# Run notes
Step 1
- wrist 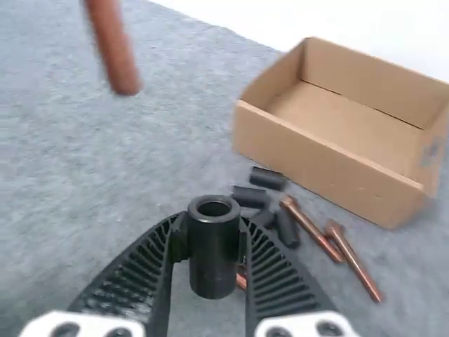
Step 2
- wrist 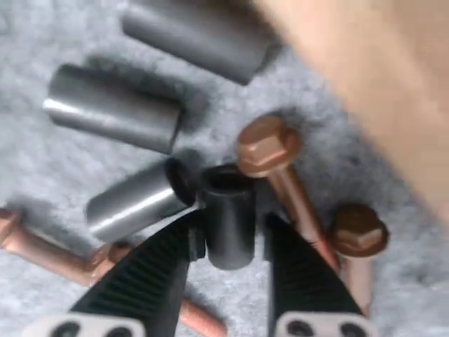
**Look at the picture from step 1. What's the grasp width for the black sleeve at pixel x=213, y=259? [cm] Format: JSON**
{"result_cm": 2.0}

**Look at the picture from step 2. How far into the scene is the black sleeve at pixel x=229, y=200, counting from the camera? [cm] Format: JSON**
{"result_cm": 9.5}

